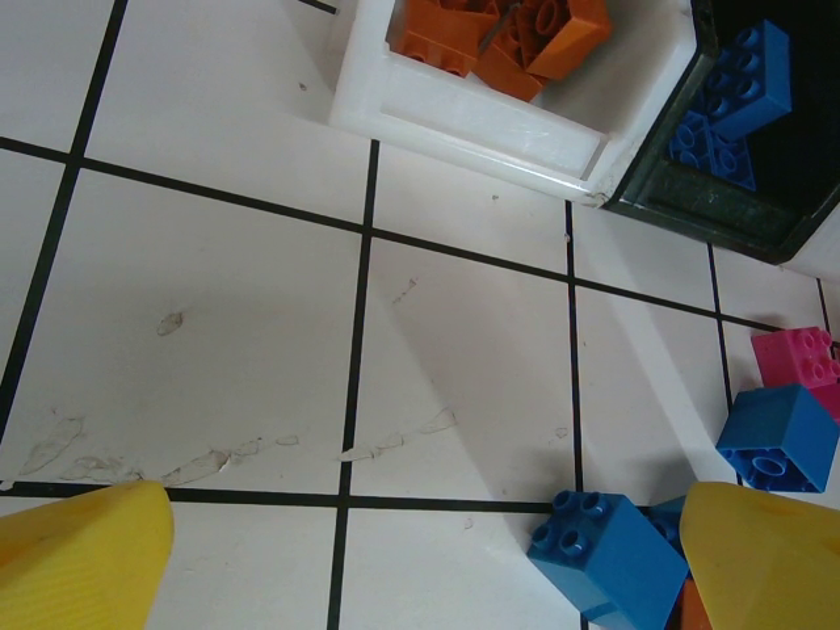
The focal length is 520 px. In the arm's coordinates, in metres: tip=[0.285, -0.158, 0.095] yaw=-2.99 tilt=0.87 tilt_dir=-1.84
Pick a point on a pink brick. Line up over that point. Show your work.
Pink brick: pixel (792, 357)
Where the gripper would land: (305, 496)
Offset right in the picture ≈ 0.242 m
Offset up in the picture ≈ 0.066 m
Picture right, in the arm's axes = (cos(yaw), sin(yaw)) = (cos(-2.99), sin(-2.99)) = (-0.989, -0.151)
Picture up, in the arm's axes = (-sin(yaw), cos(yaw)) = (0.151, -0.989)
Move = offset right × picture right + offset up × picture up = 0.242 × (-0.989, -0.151) + 0.066 × (0.151, -0.989) = (-0.229, -0.102) m
Target = tip + move = (0.285, -0.158) + (-0.229, -0.102) = (0.056, -0.260) m
Distance to move = √((-0.229)² + (-0.102)²) = 0.251 m
Lined up to begin with (within 0.02 m)? 0.251 ≥ 0.02, so no
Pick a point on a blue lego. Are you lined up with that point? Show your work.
Blue lego: pixel (599, 550)
Where the gripper would land: (305, 496)
Offset right in the picture ≈ 0.091 m
Offset up in the picture ≈ -0.017 m
Picture right, in the arm's axes = (cos(yaw), sin(yaw)) = (cos(-2.99), sin(-2.99)) = (-0.989, -0.151)
Picture up, in the arm's axes = (-sin(yaw), cos(yaw)) = (0.151, -0.989)
Move = offset right × picture right + offset up × picture up = 0.091 × (-0.989, -0.151) + (-0.017) × (0.151, -0.989) = (-0.093, 0.003) m
Target = tip + move = (0.285, -0.158) + (-0.093, 0.003) = (0.192, -0.155) m
Distance to move = √((-0.093)² + 0.003²) = 0.093 m
Lined up (within 0.02 m)? 0.093 ≥ 0.02, so no
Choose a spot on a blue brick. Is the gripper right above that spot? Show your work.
Blue brick: pixel (748, 85)
Where the gripper would land: (305, 496)
Offset right in the picture ≈ 0.195 m
Offset up in the picture ≈ 0.194 m
Picture right, in the arm's axes = (cos(yaw), sin(yaw)) = (cos(-2.99), sin(-2.99)) = (-0.989, -0.151)
Picture up, in the arm's axes = (-sin(yaw), cos(yaw)) = (0.151, -0.989)
Move = offset right × picture right + offset up × picture up = 0.195 × (-0.989, -0.151) + 0.194 × (0.151, -0.989) = (-0.164, -0.221) m
Target = tip + move = (0.285, -0.158) + (-0.164, -0.221) = (0.121, -0.379) m
Distance to move = √((-0.164)² + (-0.221)²) = 0.275 m
Lined up (within 0.02 m)? 0.275 ≥ 0.02, so no
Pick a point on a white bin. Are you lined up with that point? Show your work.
White bin: pixel (567, 145)
Where the gripper would land: (305, 496)
Offset right in the picture ≈ 0.083 m
Offset up in the picture ≈ 0.131 m
Picture right, in the arm's axes = (cos(yaw), sin(yaw)) = (cos(-2.99), sin(-2.99)) = (-0.989, -0.151)
Picture up, in the arm's axes = (-sin(yaw), cos(yaw)) = (0.151, -0.989)
Move = offset right × picture right + offset up × picture up = 0.083 × (-0.989, -0.151) + 0.131 × (0.151, -0.989) = (-0.062, -0.142) m
Target = tip + move = (0.285, -0.158) + (-0.062, -0.142) = (0.223, -0.300) m
Distance to move = √((-0.062)² + (-0.142)²) = 0.155 m
Lined up (within 0.02 m)? 0.155 ≥ 0.02, so no
